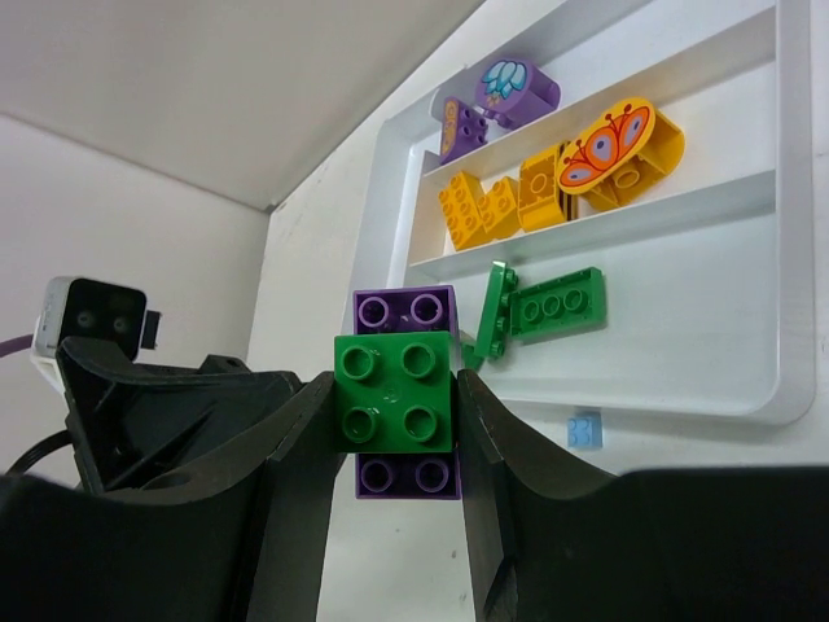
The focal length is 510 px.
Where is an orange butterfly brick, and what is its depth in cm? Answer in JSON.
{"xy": [631, 148], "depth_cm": 26.5}
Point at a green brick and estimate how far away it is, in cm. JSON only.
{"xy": [393, 376], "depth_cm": 13.6}
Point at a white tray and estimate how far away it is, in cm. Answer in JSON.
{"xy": [706, 262], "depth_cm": 25.2}
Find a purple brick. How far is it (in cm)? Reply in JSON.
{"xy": [513, 93], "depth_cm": 35.7}
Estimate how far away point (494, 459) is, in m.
0.081
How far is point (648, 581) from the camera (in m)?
0.032
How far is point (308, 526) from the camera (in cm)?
9.9
